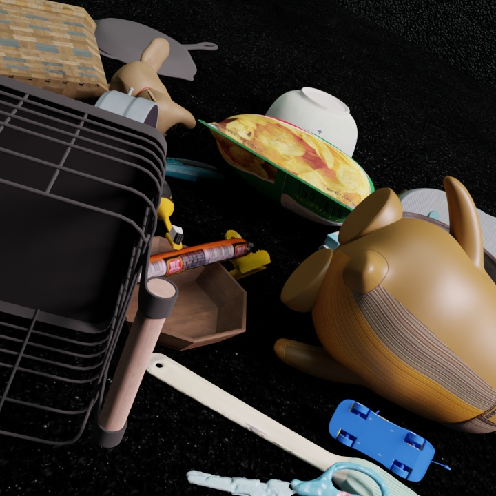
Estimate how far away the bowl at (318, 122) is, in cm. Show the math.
Edges: (275, 100), (357, 141)
Actual span ≈ 14.4 cm
Span in the image = √((357 − 275)² + (141 − 100)²) = 92 px
Focal length ≈ 630 px
Depth = focal length × actual span ÷ span in the image = 630 × 14.4 ÷ 92 = 98.6 cm
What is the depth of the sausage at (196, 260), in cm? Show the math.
Edges: (147, 268), (248, 245)
Actual span ≈ 8.6 cm
Span in the image = √((248 − 147)² + (268 − 245)²) = 104 px
Depth = focal length × actual span ÷ span in the image = 630 × 8.6 ÷ 104 = 52.1 cm
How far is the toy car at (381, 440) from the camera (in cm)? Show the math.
Edges: (338, 404), (449, 469)
Actual span ≈ 9.7 cm
Span in the image = √((449 − 338)² + (469 − 404)²) = 129 px
Depth = focal length × actual span ÷ span in the image = 630 × 9.7 ÷ 129 = 47.4 cm
